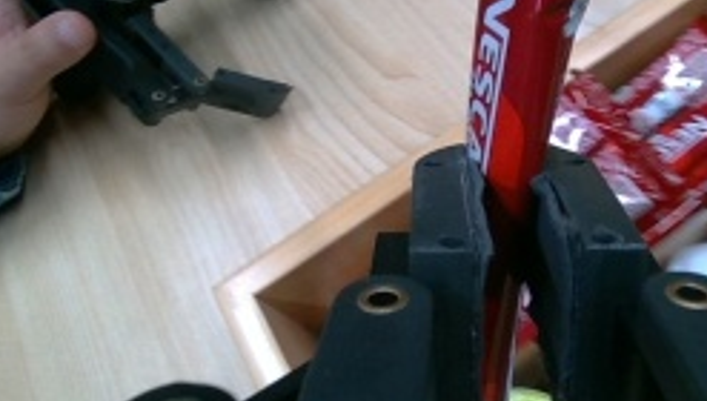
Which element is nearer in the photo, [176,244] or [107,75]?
[107,75]

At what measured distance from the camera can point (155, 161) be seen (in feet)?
1.179

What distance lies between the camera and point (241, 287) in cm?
22.1

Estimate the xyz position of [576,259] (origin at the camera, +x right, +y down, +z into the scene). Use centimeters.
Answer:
(2.7, 0.7, 7.2)

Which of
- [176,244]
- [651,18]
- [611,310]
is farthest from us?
[176,244]

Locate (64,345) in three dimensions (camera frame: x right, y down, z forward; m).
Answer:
(-0.136, 0.068, 0.326)

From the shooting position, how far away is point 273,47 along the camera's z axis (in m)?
0.370

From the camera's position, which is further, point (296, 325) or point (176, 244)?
point (176, 244)

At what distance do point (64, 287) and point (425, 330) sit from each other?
316 mm

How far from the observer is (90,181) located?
36.8 centimetres

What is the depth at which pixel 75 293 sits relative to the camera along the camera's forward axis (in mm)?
337

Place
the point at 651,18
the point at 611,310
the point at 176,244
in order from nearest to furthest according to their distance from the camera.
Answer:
the point at 611,310 → the point at 651,18 → the point at 176,244

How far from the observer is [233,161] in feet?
1.124

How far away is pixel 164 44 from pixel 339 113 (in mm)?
91

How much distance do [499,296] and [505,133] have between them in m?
0.025

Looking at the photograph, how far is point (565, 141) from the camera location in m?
0.202

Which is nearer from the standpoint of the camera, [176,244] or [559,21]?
[559,21]

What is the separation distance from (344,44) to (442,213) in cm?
28.7

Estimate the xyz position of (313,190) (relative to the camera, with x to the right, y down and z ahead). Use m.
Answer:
(-0.019, -0.005, 0.319)

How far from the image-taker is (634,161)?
18.6 cm

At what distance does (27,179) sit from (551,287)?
1.210 feet

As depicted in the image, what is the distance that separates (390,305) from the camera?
7.2cm
